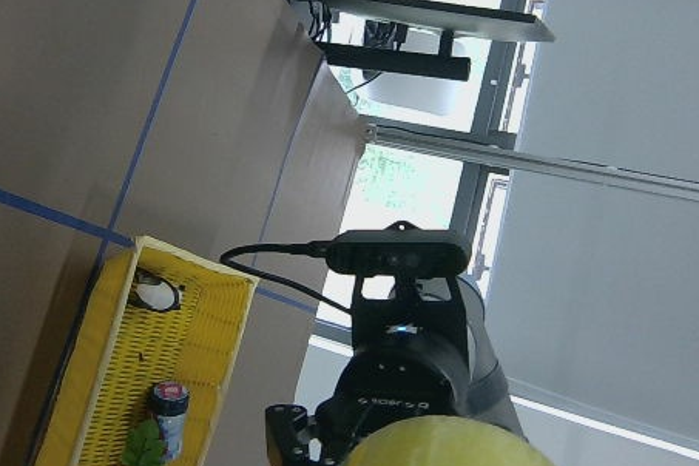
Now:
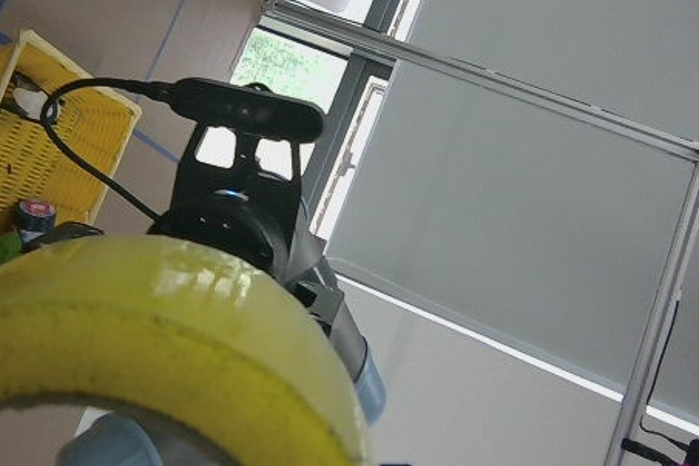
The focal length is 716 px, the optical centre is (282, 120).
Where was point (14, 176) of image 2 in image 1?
[146, 363]
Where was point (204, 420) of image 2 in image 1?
out of view
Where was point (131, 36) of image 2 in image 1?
[241, 202]
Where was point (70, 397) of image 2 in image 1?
out of view
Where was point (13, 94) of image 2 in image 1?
[136, 291]
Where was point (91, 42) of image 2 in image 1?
[204, 218]
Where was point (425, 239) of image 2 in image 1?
[580, 341]
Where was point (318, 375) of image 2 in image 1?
out of view
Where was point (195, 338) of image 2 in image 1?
out of view
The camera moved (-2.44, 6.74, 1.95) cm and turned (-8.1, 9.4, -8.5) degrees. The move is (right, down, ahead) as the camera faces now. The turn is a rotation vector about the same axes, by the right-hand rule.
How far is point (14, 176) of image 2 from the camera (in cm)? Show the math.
In image 1: (146, 363)
Lens distortion: small
With the camera's turn undone = (146, 363) rotated by (8.1, -9.4, 8.5) degrees = (-1, 232)
Parallax in y = 232 - 176 = 56 px
Pixels from centre = 232 - 120 = 112 px
Depth = (focal length * move down - pixels from centre * move ahead) / parallax = (716 * 6.74 - 112 * 1.95) / 56 = (4825.84 - 218.4) / 56 = 4607.44 / 56 = 82.3 cm
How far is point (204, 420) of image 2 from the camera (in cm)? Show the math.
In image 1: out of view, so can't triangulate
Estimated depth: about 10.8 cm
